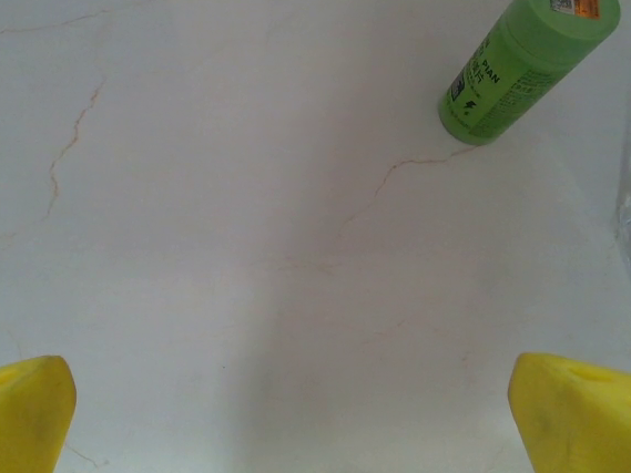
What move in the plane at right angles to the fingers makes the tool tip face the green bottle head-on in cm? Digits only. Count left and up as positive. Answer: (-12.4, +5.2)
